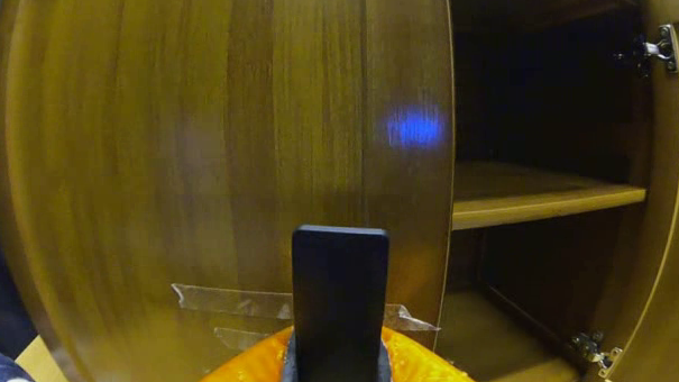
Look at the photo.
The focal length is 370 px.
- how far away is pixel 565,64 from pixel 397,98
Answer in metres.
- About 0.340 m, straight-line.
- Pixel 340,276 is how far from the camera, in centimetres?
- Roughly 11.6 cm from the viewpoint.
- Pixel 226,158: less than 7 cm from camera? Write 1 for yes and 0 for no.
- 0
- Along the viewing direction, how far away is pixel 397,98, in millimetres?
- Roughly 140 mm from the viewpoint.
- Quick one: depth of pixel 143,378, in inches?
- Estimated at 7.7 in.
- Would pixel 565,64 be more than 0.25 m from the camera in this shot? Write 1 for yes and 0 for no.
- 1
